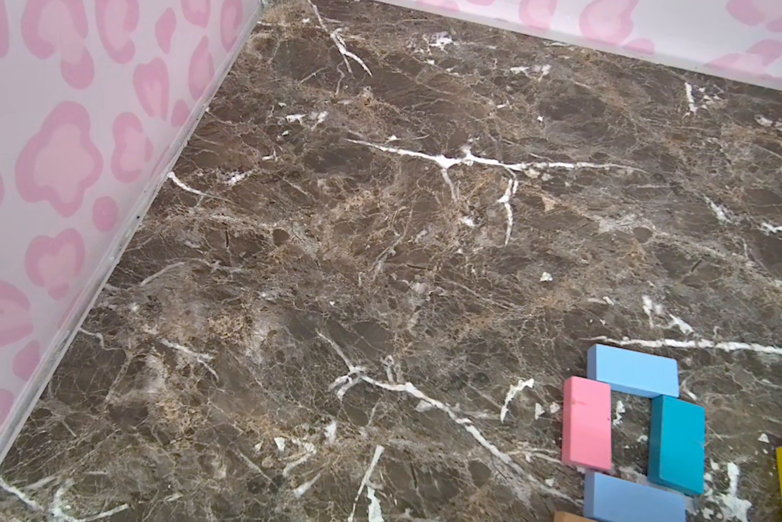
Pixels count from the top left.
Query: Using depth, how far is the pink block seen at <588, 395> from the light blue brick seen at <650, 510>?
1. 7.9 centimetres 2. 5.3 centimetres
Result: 1. 7.9 centimetres
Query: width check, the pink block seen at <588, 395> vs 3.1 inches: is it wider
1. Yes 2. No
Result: 2. No
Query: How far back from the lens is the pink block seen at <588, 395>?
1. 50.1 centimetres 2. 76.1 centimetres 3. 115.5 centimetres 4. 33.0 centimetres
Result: 4. 33.0 centimetres
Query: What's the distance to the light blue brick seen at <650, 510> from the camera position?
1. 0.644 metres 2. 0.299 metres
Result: 2. 0.299 metres
